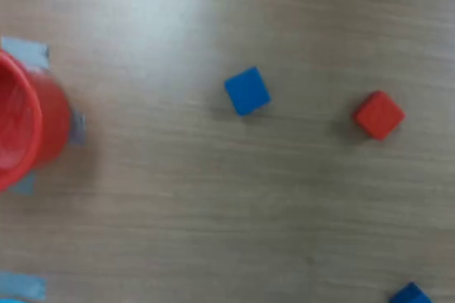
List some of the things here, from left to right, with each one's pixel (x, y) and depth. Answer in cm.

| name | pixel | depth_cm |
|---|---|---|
| blue tape | [25, 187] | 38.0 |
| blue tape | [28, 286] | 39.3 |
| blue tape | [34, 54] | 36.3 |
| red cup | [35, 114] | 29.6 |
| blue tape | [78, 127] | 37.3 |
| blue cube | [248, 92] | 34.7 |
| red cube | [379, 115] | 35.2 |

